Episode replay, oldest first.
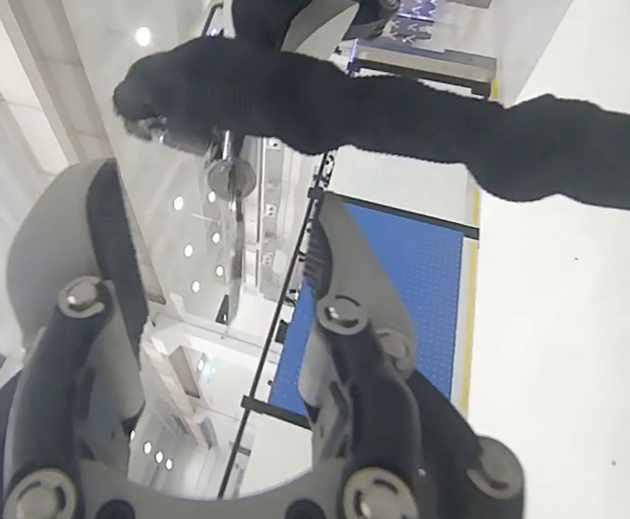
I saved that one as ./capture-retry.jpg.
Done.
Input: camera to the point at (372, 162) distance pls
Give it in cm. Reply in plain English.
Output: Looks like 335 cm.
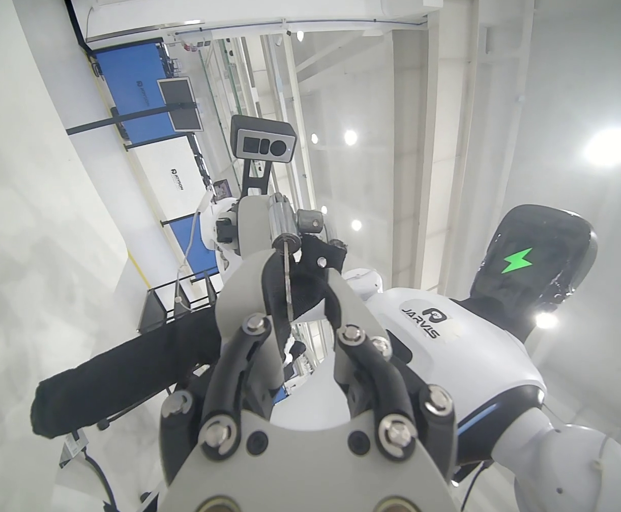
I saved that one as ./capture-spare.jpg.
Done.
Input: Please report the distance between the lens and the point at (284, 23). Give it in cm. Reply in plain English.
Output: About 379 cm from the camera.
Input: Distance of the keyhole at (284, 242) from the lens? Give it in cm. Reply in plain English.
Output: The depth is 17 cm.
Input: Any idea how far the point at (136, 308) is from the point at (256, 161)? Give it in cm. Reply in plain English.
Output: Approximately 279 cm.
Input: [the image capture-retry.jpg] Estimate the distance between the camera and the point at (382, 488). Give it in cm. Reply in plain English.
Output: Approximately 7 cm.
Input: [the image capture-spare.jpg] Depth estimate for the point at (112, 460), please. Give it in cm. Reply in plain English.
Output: Looks like 122 cm.
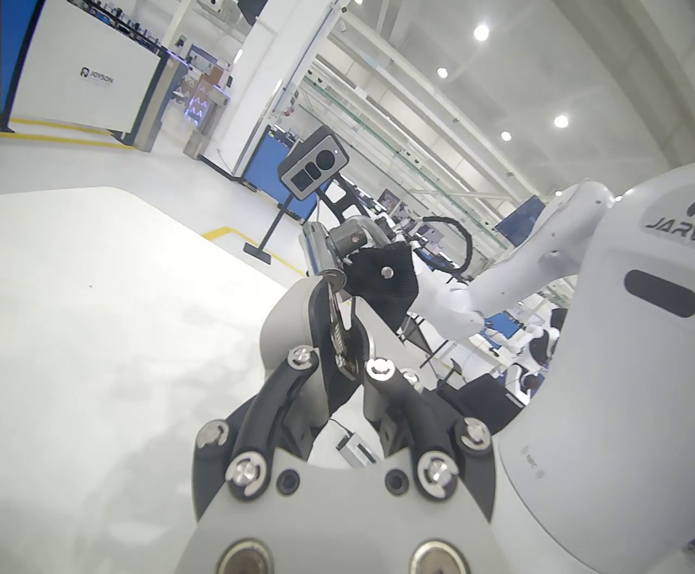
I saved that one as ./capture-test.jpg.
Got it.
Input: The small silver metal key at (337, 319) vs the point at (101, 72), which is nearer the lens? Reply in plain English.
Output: The nearer one is the small silver metal key at (337, 319).
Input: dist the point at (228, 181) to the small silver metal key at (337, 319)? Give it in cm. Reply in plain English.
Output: The distance is about 483 cm.
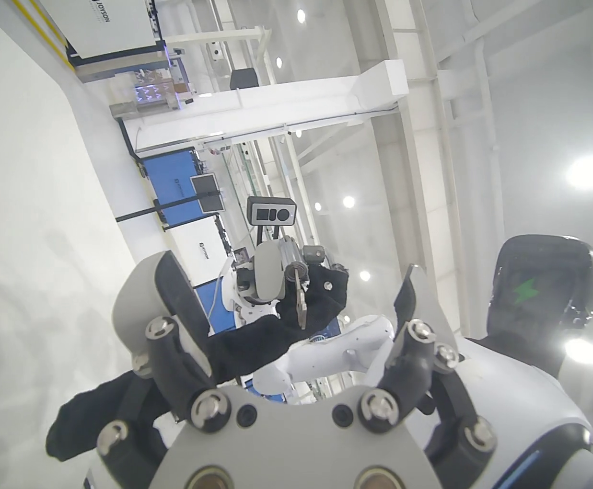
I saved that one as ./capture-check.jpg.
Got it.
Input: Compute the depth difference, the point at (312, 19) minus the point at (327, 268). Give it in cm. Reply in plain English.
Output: Approximately 433 cm.
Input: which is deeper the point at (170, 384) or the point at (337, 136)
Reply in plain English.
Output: The point at (337, 136), I'd say.
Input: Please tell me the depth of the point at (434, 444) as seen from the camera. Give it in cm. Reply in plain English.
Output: Its depth is about 6 cm.
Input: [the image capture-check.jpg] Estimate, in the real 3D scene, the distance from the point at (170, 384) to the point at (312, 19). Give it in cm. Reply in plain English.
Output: 641 cm or so.
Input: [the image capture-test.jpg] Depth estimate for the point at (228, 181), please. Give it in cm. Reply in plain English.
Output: That's 414 cm.
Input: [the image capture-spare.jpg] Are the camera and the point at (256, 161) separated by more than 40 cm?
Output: no
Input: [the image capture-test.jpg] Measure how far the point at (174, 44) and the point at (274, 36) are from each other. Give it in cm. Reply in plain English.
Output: About 155 cm apart.
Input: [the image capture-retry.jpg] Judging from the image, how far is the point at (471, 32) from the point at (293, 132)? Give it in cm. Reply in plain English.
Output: roughly 514 cm
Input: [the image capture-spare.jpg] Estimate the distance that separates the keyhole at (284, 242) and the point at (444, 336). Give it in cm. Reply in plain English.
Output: Best guess: 30 cm.
